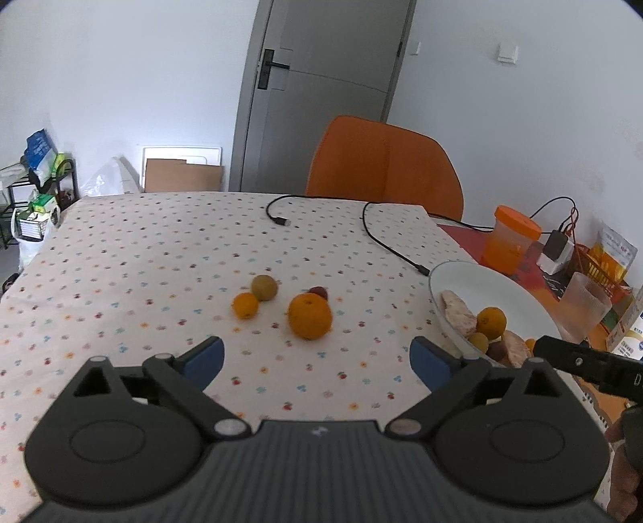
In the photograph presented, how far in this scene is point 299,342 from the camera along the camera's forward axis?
0.261 m

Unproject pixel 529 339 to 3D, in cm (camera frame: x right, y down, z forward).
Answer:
(25.2, 8.4, 28.6)

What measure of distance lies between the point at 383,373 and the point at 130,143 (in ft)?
5.546

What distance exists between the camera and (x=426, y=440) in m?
0.056

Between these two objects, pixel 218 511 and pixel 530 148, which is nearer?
pixel 218 511

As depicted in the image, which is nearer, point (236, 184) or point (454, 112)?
point (454, 112)

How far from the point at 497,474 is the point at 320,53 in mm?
1724

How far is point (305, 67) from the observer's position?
4.348 ft

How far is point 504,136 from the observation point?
0.859 metres

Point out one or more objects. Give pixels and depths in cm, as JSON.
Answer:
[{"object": "orange", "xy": [309, 316], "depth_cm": 25.2}, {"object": "cloth", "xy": [140, 257], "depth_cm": 30.7}]

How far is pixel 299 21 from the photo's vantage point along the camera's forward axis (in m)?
1.153

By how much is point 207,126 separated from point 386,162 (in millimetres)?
1103

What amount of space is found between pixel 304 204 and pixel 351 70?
4.387 feet

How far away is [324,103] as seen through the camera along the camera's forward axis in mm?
1472

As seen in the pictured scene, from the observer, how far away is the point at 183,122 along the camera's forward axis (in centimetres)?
133.4

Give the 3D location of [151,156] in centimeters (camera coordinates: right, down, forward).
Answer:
(-90.7, -60.9, 135.6)

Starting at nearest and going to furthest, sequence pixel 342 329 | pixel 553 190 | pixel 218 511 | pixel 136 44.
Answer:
pixel 218 511
pixel 342 329
pixel 553 190
pixel 136 44

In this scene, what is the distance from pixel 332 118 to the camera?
5.028 ft
